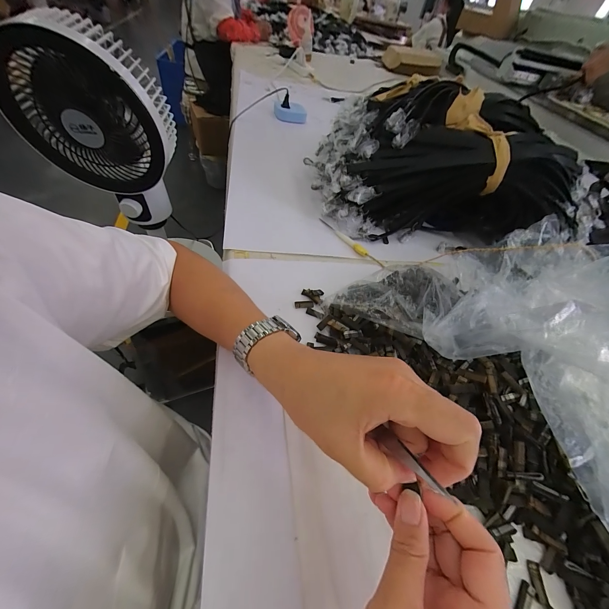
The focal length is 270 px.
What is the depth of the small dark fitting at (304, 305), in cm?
40.2
